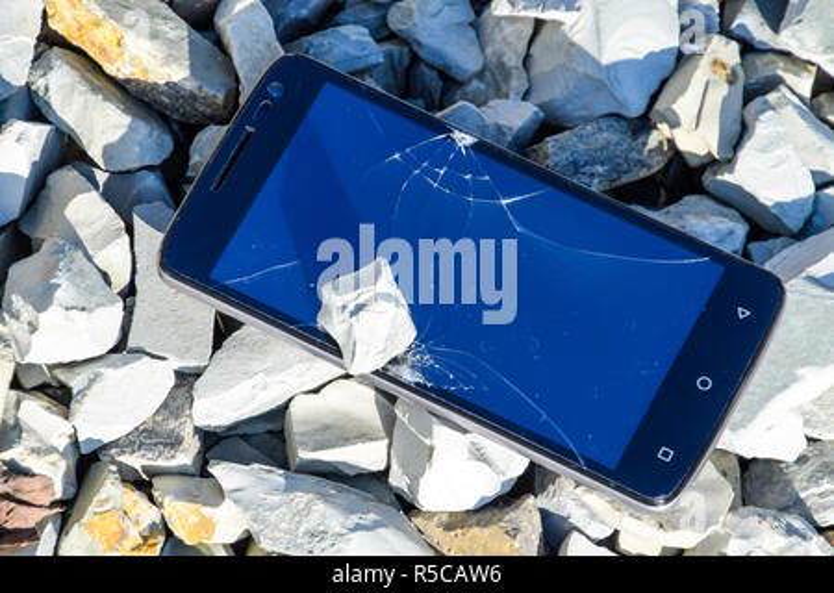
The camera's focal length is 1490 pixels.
Question: Hey, how wide's the smartphone @ column 477, row 278? Roughly is fine.
Answer: approximately 0.06 metres

Question: Could you tell me how long the rock @ column 314, row 514 is in the real world? Roughly is fine.
Answer: approximately 0.06 metres

Question: camera to the rock @ column 314, row 514 distance pls
Roughly is fine.
Answer: approximately 0.37 metres

Question: What's the distance from my viewpoint to the smartphone @ column 477, row 278? Roughly is fine.
Answer: approximately 0.37 metres

